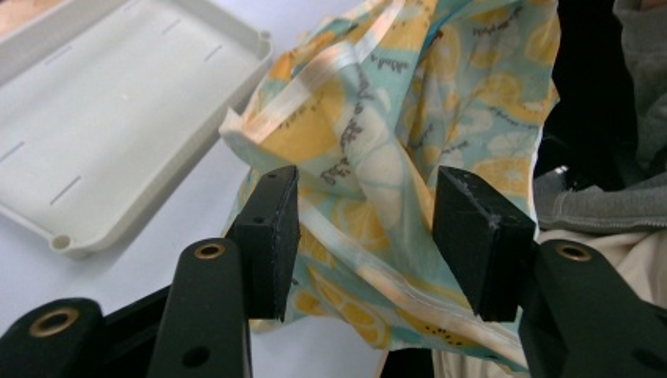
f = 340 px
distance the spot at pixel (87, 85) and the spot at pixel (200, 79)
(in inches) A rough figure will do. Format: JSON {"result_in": 5}
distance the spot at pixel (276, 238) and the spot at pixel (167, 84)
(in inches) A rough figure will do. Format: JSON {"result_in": 16}
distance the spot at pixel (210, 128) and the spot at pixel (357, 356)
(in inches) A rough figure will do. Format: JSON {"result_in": 11}
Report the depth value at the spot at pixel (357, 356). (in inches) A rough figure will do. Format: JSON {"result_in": 14}
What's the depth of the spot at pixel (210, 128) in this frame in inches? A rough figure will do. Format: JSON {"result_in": 15}
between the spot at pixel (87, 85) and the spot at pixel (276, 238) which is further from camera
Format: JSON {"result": "spot at pixel (87, 85)"}
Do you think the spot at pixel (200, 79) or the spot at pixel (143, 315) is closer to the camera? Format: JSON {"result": "spot at pixel (143, 315)"}
